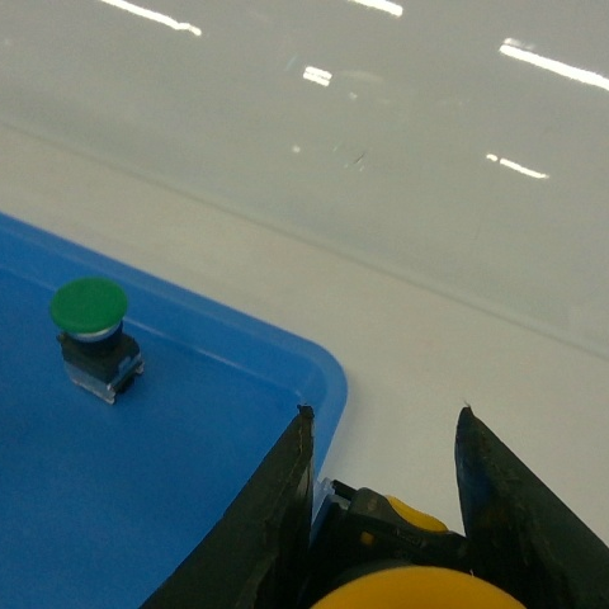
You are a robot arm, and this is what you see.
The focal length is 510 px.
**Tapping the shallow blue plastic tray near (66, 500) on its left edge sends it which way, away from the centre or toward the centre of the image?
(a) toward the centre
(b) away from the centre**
a

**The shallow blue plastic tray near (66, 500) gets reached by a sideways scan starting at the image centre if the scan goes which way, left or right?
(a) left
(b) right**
a

